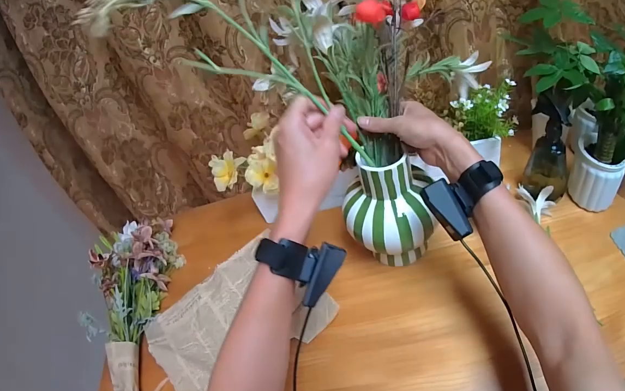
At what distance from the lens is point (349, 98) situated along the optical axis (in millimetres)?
439

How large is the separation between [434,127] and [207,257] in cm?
56.1

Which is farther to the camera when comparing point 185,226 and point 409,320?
point 185,226

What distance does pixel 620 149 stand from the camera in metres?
0.395

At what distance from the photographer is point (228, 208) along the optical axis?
2.670ft

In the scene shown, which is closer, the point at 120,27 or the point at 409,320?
the point at 409,320

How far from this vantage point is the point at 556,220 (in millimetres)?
499

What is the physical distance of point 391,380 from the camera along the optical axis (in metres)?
0.404

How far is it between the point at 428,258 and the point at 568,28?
0.751m

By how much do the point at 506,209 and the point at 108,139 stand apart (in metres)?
1.132

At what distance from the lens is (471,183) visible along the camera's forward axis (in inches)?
13.05

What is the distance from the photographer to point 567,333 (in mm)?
224

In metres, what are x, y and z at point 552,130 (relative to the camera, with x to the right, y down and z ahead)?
(0.395, -0.120, 0.451)

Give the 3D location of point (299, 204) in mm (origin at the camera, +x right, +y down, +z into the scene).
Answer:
(-13, 9, 334)

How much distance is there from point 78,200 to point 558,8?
4.895 feet

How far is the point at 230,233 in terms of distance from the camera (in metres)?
0.771

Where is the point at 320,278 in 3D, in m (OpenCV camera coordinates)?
(0.008, 0.087, 0.345)

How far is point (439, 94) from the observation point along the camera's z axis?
0.867 metres

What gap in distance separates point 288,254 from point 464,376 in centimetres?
29.8

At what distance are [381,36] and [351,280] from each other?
1.267 feet
